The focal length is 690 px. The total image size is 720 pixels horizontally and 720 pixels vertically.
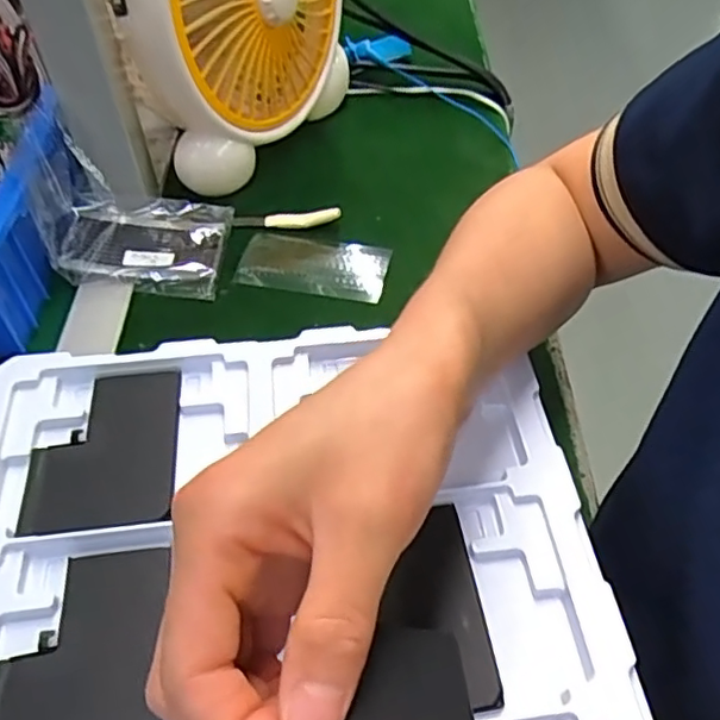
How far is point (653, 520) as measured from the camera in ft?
0.965

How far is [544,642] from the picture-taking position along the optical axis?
0.883ft

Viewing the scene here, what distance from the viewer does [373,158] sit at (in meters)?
0.626

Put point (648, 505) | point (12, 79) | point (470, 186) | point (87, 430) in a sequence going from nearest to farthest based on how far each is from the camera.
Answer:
point (648, 505) → point (87, 430) → point (12, 79) → point (470, 186)

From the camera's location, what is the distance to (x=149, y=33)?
1.603ft

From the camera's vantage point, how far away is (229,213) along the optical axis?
1.821 feet

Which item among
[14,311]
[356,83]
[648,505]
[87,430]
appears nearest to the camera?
[648,505]

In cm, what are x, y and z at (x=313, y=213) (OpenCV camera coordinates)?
(-3.5, -11.2, 54.9)

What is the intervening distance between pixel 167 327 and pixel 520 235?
277 millimetres

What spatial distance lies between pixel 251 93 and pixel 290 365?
348mm

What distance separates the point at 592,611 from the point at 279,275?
1.118 ft

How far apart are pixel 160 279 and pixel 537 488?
320 mm

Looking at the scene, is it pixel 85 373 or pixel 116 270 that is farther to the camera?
pixel 116 270

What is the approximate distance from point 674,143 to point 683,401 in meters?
0.113

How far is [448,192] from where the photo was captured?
598 millimetres

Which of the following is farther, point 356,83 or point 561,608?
point 356,83

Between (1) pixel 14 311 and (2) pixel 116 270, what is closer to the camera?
(1) pixel 14 311

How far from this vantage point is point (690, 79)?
305mm

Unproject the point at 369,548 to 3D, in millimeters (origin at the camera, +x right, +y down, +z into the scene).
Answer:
(3, 49, 176)

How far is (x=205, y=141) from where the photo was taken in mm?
547

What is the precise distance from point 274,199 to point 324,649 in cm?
44.6

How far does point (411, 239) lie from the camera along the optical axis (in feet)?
1.796

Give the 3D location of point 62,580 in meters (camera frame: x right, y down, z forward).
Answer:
(-0.127, 0.094, 0.291)
